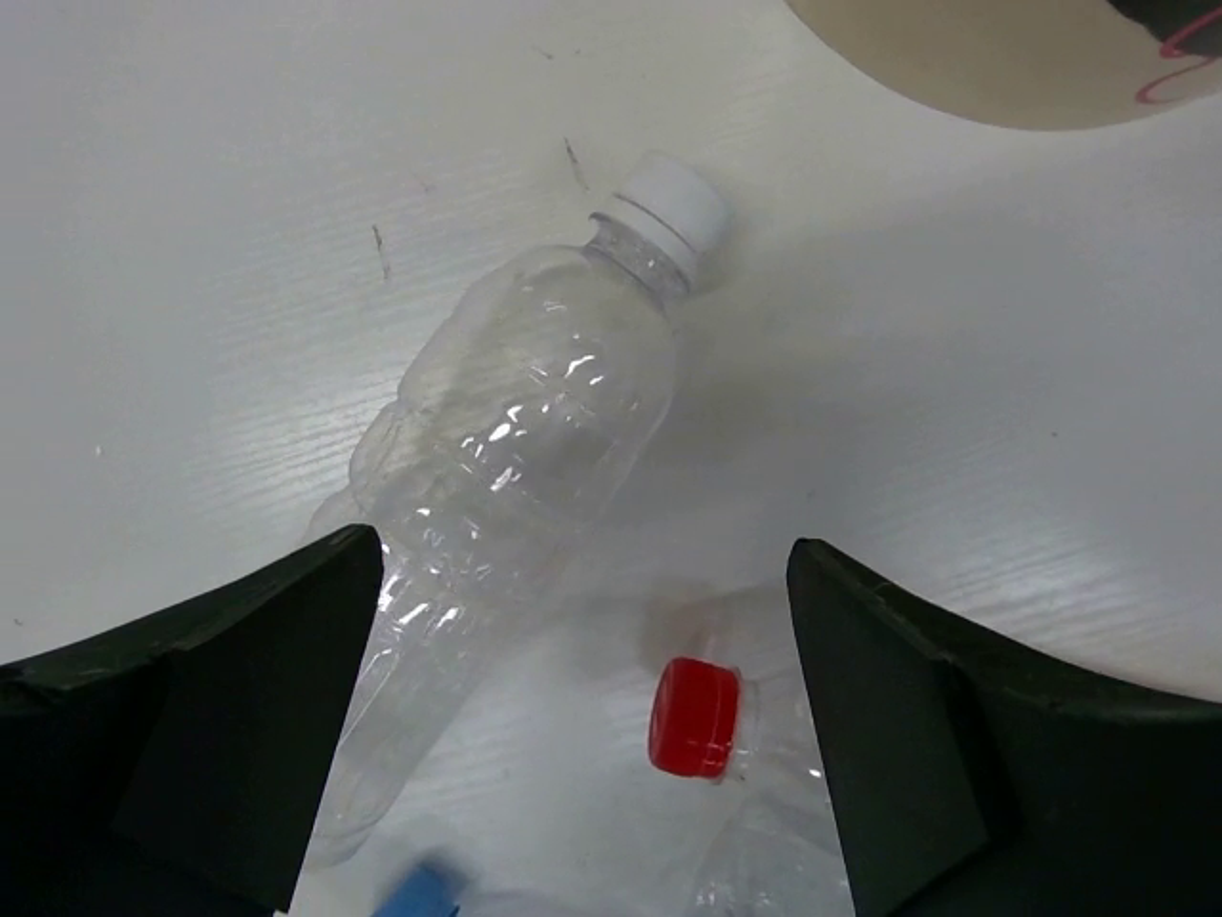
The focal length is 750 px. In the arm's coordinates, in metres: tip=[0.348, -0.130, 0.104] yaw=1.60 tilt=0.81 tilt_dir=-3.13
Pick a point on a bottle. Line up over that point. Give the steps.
Bottle: at (524, 415)
Going straight down, the gripper lands at: (587, 499)
Offset right in the picture ~ -0.019 m
Offset up in the picture ~ 0.026 m
Picture right, in the arm's axes = (cos(yaw), sin(yaw)) = (cos(1.60), sin(1.60)) = (-0.029, 1.000)
Picture up, in the arm's axes = (-sin(yaw), cos(yaw)) = (-1.000, -0.029)
Move = offset right * picture right + offset up * picture up = -0.019 * (-0.029, 1.000) + 0.026 * (-1.000, -0.029) = (-0.025, -0.020) m
Target = tip + move = (0.348, -0.130) + (-0.025, -0.020) = (0.323, -0.150) m
Distance to move = sqrt((-0.025)**2 + (-0.020)**2) = 0.032 m
Lined up before moving (within 0.02 m)? 0.032 >= 0.02, so no
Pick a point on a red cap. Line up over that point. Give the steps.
Red cap: at (694, 721)
Going straight down, the gripper lands at: (587, 499)
Offset right in the picture ~ 0.029 m
Offset up in the picture ~ -0.057 m
Picture right, in the arm's axes = (cos(yaw), sin(yaw)) = (cos(1.60), sin(1.60)) = (-0.029, 1.000)
Picture up, in the arm's axes = (-sin(yaw), cos(yaw)) = (-1.000, -0.029)
Move = offset right * picture right + offset up * picture up = 0.029 * (-0.029, 1.000) + (-0.057) * (-1.000, -0.029) = (0.056, 0.031) m
Target = tip + move = (0.348, -0.130) + (0.056, 0.031) = (0.404, -0.099) m
Distance to move = sqrt(0.056**2 + 0.031**2) = 0.064 m
Lined up before moving (within 0.02 m)? 0.064 >= 0.02, so no
